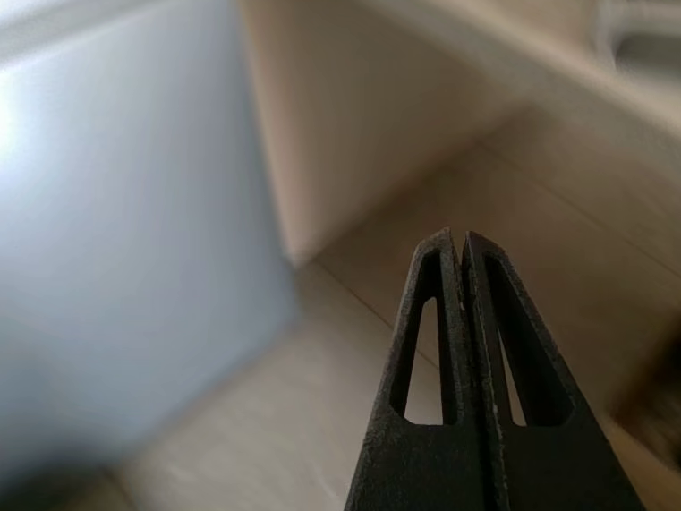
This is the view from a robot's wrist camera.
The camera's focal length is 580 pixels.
Operator: Of the fridge at (x=33, y=240) and the counter at (x=641, y=106), which sits deeper in the scene?
Robot: The fridge.
Operator: Is the surface at (x=421, y=132) or is the surface at (x=365, y=55) the farther one from the camera?
Robot: The surface at (x=421, y=132).
Operator: Nearer to camera: the surface at (x=377, y=258), or the surface at (x=205, y=327)?
Robot: The surface at (x=205, y=327).
Operator: Is the distance from the camera to the surface at (x=191, y=500) smaller than the distance from the camera to the surface at (x=154, y=89)? (yes/no)
Robot: No.
Operator: What's the distance from my viewpoint to the surface at (x=29, y=163), in centimetres? A rough figure will do.
Robot: About 67cm.
